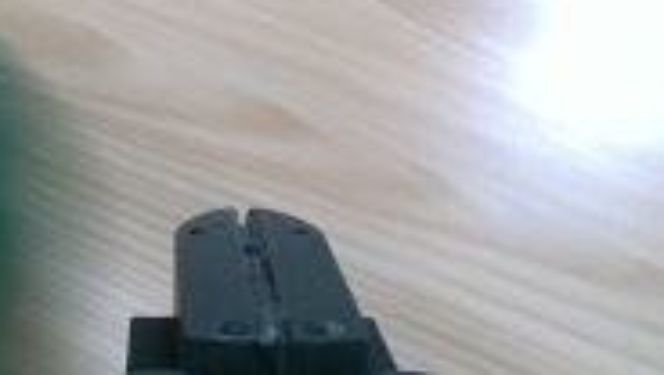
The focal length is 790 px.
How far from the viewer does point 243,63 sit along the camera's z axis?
19.9cm

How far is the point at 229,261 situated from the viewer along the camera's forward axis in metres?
0.094

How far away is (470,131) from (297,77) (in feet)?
0.142

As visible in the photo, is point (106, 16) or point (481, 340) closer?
point (481, 340)

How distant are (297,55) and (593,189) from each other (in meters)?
0.076

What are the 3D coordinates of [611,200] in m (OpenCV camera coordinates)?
(0.062, 0.003, 0.192)

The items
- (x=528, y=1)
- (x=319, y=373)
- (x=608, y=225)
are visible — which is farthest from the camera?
(x=528, y=1)

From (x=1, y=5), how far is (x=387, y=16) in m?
0.102

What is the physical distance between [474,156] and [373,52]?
0.127 feet

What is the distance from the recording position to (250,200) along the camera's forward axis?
17.5 centimetres

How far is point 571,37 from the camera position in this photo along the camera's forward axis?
222 millimetres

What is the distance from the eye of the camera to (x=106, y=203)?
0.167 metres

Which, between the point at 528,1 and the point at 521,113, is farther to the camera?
the point at 528,1

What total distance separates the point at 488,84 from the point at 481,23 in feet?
0.072

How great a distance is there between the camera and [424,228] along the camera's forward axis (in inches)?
7.01

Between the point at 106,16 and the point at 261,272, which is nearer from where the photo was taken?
the point at 261,272

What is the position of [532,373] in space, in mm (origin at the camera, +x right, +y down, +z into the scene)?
(38, 37, 162)

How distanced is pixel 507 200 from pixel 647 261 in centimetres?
3.1

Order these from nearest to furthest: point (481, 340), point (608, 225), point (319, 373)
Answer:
point (319, 373), point (481, 340), point (608, 225)

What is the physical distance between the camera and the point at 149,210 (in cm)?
16.8

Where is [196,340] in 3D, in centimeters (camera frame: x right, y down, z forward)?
(-1.4, 1.5, 7.7)

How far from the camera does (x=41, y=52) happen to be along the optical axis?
19.0 centimetres

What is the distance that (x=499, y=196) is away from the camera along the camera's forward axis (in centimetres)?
18.7
